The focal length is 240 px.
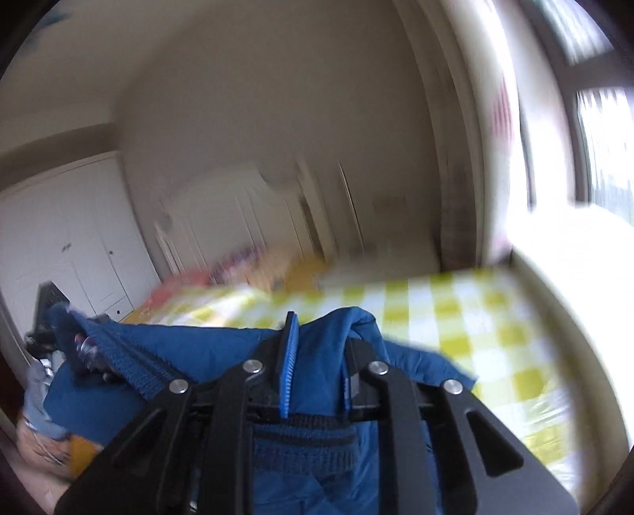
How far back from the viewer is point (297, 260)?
56.10 inches

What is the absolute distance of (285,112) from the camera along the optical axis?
1.160 meters

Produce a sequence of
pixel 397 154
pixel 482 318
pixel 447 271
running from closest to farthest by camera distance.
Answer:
pixel 482 318 → pixel 447 271 → pixel 397 154

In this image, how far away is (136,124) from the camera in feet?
4.861

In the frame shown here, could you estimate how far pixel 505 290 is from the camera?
424 millimetres

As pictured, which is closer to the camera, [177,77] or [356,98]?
[356,98]

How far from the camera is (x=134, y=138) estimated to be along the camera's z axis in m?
1.547

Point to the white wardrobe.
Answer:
(71,246)

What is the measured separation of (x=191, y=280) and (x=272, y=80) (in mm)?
1420

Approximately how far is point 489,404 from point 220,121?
5.686 ft

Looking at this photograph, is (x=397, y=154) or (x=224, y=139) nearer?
(x=397, y=154)

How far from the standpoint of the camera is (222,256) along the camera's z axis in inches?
66.12

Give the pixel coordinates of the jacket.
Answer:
[198,349]

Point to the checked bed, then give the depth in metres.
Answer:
[476,317], 0.398 metres

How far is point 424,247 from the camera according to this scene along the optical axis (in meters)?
1.097

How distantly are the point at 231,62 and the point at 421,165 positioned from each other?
4.262ft

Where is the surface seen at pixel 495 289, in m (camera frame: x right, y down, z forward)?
(0.401, 0.064, 0.439)

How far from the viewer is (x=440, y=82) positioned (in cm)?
65.2

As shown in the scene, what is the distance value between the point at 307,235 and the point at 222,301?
29.51 inches

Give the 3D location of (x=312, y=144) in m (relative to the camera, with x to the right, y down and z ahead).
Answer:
(-0.022, -0.616, 1.199)
